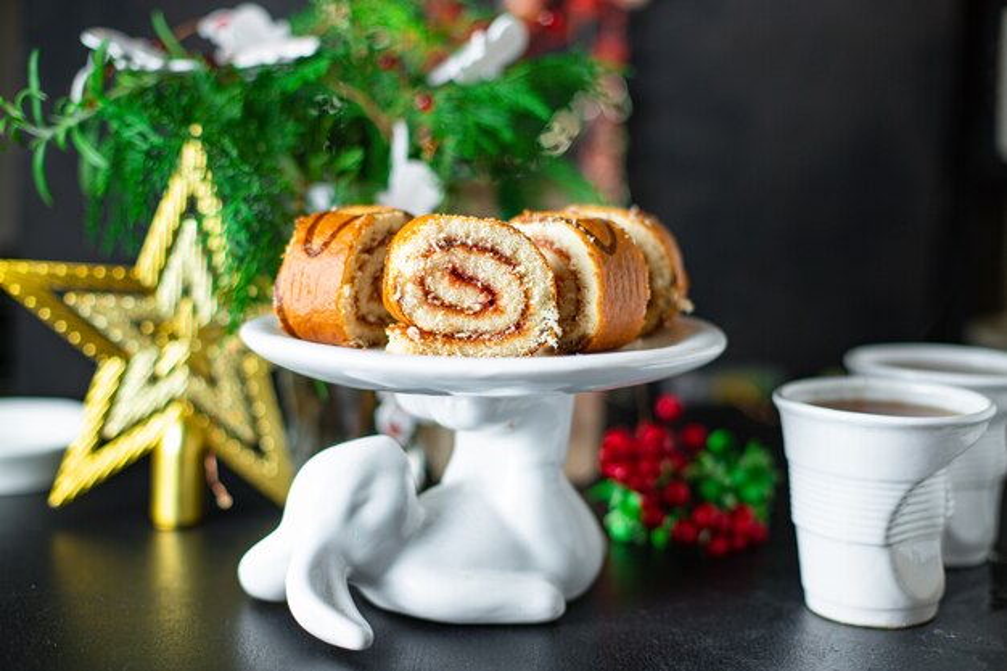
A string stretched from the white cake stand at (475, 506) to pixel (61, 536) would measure 7 in.
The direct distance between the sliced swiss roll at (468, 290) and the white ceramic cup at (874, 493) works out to 6 in.
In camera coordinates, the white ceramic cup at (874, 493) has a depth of 22 in.
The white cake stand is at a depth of 23 in.
